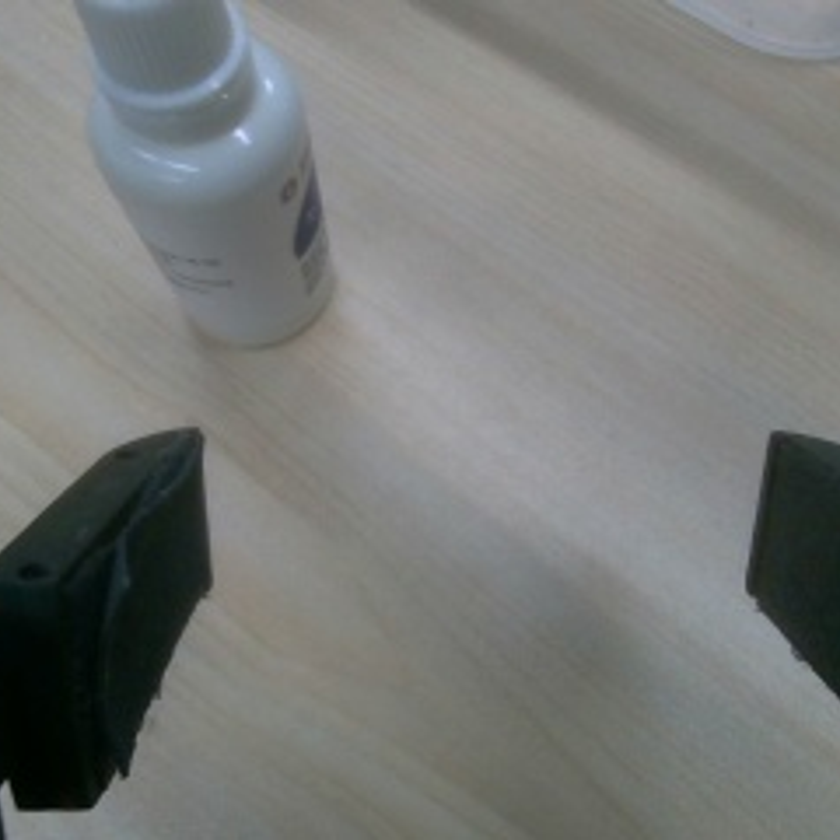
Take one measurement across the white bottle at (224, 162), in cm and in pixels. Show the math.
Actual span: about 2.8 cm
Opposite edges: (108, 184), (308, 148)
Span in the image = sqrt((308 - 108)^2 + (184 - 148)^2) = 203 px
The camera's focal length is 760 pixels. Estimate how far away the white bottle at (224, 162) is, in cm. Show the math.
Distance from the camera = focal length * actual span / span in the image = 760 * 2.8 / 203 = 10.5 cm
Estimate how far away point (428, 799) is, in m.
0.126
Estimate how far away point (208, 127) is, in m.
0.099
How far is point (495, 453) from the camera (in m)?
0.143
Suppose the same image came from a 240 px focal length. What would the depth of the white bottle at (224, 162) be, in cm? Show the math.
Distance from the camera = focal length * actual span / span in the image = 240 * 2.8 / 203 = 3.3 cm
